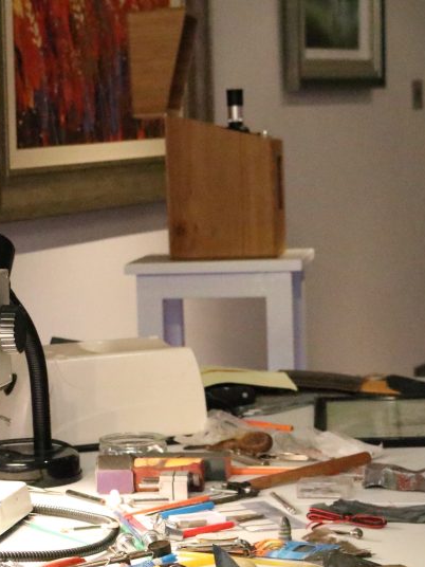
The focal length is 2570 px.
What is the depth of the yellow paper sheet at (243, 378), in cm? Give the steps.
Edges: (201, 377), (293, 380)
Real span across the line of sight ~ 10.1 cm
Span in the image = sqrt((293 - 201)**2 + (380 - 377)**2) = 92 px
Depth = focal length * real span / span in the image = 2570 * 10.1 / 92 = 282.1 cm
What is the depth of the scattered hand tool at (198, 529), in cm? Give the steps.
Edges: (169, 532), (236, 524)
Real span across the line of sight ~ 5.8 cm
Span in the image = sqrt((236 - 169)**2 + (532 - 524)**2) = 67 px
Depth = focal length * real span / span in the image = 2570 * 5.8 / 67 = 222.5 cm
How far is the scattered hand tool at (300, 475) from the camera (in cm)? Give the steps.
Edges: (212, 497), (371, 461)
Real span across the line of sight ~ 15.1 cm
Span in the image = sqrt((371 - 212)**2 + (497 - 461)**2) = 163 px
Depth = focal length * real span / span in the image = 2570 * 15.1 / 163 = 238.1 cm
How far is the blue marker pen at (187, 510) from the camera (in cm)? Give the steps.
Edges: (160, 514), (215, 504)
Real span across the line of sight ~ 4.9 cm
Span in the image = sqrt((215 - 160)**2 + (514 - 504)**2) = 56 px
Depth = focal length * real span / span in the image = 2570 * 4.9 / 56 = 224.9 cm
